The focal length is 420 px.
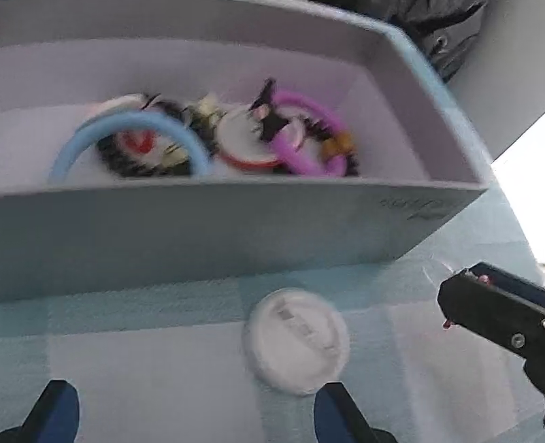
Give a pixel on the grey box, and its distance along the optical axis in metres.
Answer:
(194, 237), 0.125 metres

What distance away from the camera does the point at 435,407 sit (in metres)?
0.167

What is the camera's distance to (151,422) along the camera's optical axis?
121mm

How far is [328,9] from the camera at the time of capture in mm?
327

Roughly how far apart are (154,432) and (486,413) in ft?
0.532

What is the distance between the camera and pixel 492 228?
0.252 metres

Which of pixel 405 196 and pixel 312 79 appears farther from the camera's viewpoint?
pixel 312 79

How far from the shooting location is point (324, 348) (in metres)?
0.159

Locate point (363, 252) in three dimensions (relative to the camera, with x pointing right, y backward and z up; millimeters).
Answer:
(40, -179, -13)

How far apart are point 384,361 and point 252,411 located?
0.065 m

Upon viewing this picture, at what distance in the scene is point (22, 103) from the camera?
0.524 feet

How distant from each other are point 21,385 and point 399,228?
0.150m

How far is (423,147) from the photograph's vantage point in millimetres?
183

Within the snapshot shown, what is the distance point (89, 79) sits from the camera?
16.7cm

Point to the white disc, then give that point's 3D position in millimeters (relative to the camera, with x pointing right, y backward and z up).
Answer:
(297, 339), at (10, -157, -45)

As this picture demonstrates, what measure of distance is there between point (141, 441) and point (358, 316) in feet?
0.338

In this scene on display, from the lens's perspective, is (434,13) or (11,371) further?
(434,13)

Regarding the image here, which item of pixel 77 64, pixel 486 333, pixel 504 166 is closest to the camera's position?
pixel 486 333

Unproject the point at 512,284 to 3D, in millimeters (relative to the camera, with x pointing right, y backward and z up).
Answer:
(99, -149, -21)
